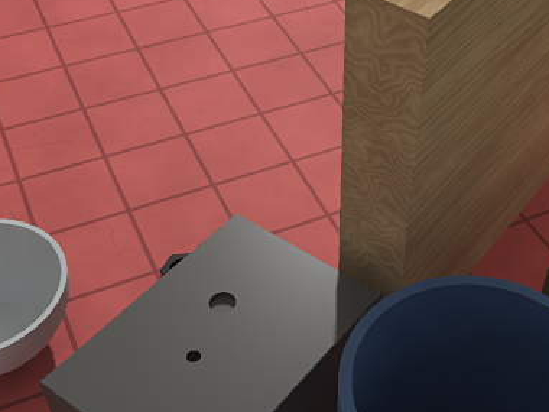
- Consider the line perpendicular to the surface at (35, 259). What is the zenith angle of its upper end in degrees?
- 67°
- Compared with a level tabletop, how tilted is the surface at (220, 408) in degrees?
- 0°
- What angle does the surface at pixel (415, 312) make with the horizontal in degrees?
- 90°
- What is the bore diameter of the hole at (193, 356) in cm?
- 0.6 centimetres
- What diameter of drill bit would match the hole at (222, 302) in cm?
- 1.1 centimetres
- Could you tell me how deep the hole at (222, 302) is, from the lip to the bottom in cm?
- 0.3 centimetres
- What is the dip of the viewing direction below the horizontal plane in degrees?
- 44°
